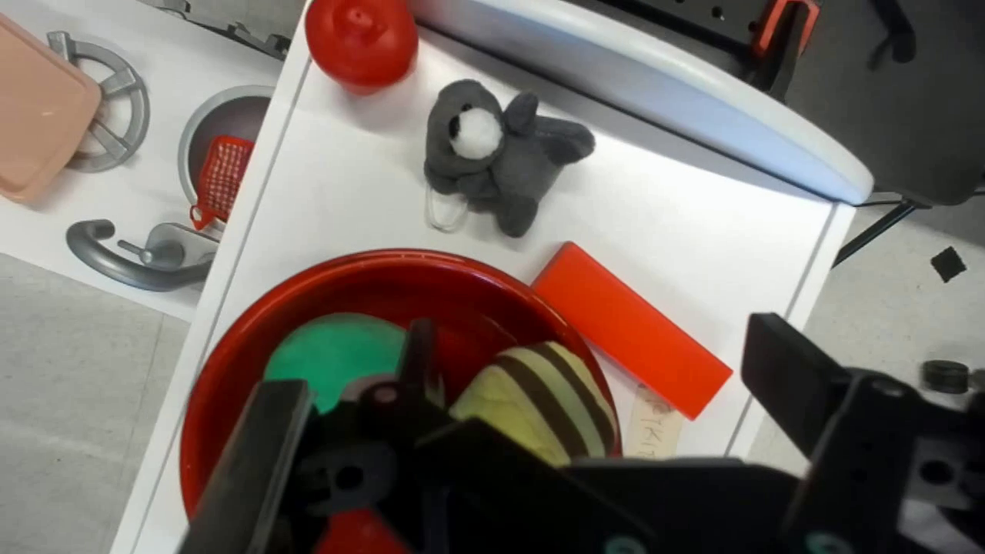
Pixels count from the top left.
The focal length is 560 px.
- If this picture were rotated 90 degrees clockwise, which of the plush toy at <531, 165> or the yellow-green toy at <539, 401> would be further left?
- The yellow-green toy
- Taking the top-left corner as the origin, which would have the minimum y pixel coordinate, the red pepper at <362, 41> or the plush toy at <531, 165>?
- The red pepper
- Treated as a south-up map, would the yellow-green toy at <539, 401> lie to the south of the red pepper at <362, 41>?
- No
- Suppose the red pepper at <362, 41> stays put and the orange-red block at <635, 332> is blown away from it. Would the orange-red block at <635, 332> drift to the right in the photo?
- Yes
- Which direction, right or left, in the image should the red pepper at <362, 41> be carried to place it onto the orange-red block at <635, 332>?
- Right
